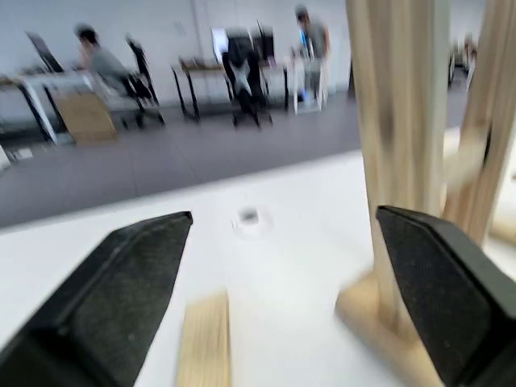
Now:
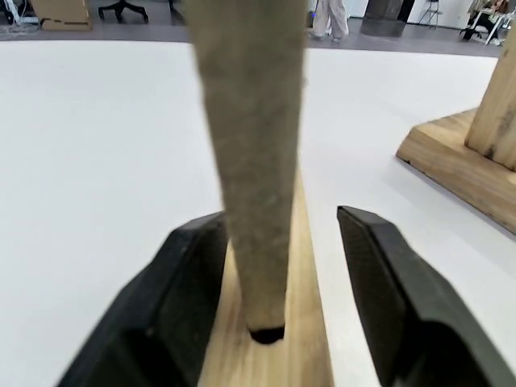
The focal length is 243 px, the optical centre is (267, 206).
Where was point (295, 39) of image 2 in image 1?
moved
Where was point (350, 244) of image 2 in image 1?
on the gripper
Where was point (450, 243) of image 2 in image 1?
out of view
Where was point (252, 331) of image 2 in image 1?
out of view
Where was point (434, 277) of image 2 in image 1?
on the gripper
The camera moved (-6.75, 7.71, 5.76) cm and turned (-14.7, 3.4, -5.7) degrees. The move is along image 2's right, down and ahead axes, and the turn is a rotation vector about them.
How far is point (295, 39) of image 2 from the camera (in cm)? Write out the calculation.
Match in image 1: it moved, so can't triangulate
Estimated depth ≈ 3.6 cm
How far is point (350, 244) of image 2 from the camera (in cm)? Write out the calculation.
Match in image 1: it moves with the camera, so can't triangulate
Estimated depth ≈ 8.5 cm
